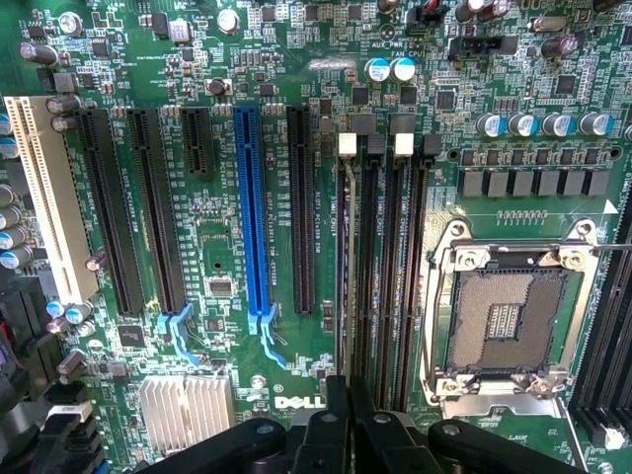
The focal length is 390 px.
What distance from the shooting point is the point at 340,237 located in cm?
17.2

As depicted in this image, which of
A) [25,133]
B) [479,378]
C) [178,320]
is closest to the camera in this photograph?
[25,133]

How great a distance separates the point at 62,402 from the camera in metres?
0.20

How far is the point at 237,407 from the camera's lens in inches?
8.19

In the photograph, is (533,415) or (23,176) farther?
(533,415)

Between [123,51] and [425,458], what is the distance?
166mm

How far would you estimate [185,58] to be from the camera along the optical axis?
14.7cm

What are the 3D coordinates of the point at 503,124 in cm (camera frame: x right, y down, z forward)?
(7.2, -4.5, 14.7)

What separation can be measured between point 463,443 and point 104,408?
7.77 inches

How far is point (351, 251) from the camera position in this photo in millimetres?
170

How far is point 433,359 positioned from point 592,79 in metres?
0.14

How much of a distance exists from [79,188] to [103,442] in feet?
0.49

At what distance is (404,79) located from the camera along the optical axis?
0.14 meters

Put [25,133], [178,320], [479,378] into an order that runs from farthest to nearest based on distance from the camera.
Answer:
[479,378] → [178,320] → [25,133]

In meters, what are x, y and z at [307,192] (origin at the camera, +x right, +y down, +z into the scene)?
(-0.003, -0.020, 0.156)

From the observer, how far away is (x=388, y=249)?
173 millimetres

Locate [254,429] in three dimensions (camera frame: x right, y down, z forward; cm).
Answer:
(-1.4, 4.4, 9.1)

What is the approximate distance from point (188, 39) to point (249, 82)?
27 mm

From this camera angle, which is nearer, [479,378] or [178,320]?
[178,320]

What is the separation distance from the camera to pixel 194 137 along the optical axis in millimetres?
150

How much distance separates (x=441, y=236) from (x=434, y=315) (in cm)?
3.5

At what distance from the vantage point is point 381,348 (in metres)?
0.19
